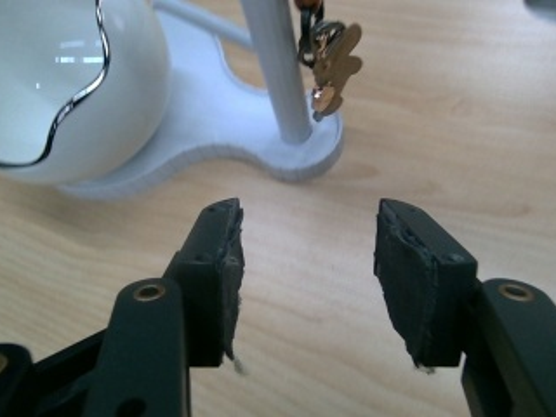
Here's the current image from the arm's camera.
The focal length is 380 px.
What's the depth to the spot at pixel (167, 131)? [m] 0.257 meters
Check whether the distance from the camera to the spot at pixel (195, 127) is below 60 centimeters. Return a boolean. True
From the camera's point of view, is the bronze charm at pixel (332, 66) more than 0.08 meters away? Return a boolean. True
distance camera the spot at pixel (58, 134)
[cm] 18.0 centimeters
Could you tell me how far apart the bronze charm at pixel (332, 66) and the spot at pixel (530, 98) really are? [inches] 5.2 inches
